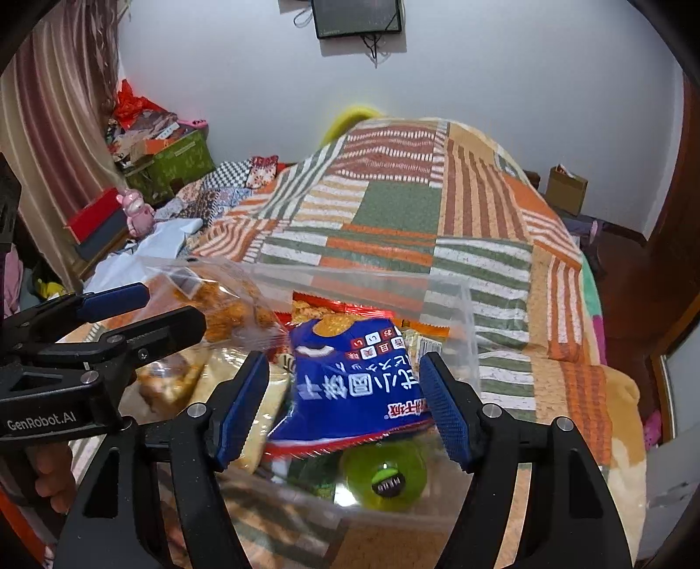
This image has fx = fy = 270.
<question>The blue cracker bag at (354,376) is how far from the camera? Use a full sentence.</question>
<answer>Looking through the camera, the blue cracker bag at (354,376) is about 0.137 m away.</answer>
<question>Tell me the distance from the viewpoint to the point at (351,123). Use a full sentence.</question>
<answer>As far as I can tell, the point at (351,123) is 1.215 m from the camera.</answer>
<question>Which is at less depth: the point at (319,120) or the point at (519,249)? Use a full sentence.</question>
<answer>Depth-wise, of the point at (319,120) and the point at (519,249), the nearer is the point at (519,249).</answer>
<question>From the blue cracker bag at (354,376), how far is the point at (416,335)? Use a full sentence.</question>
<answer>Measured in 3D, the distance from the blue cracker bag at (354,376) to the point at (416,335) is 0.068 m.</answer>
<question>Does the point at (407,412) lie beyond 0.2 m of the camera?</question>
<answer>no</answer>
